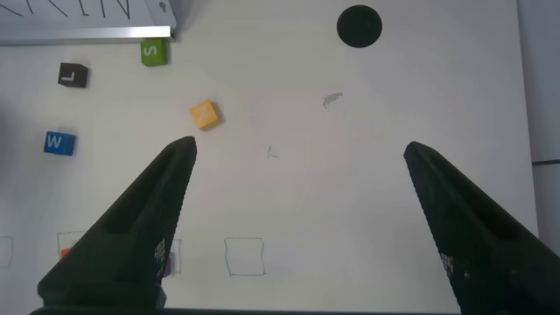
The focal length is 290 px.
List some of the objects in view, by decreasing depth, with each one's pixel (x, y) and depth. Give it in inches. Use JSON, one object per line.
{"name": "black letter cube", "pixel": [71, 75], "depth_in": 15.0}
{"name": "blue letter cube", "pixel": [55, 143], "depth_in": 14.8}
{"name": "green letter cube", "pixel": [153, 52], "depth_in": 14.7}
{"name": "yellow letter cube", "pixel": [204, 114], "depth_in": 14.3}

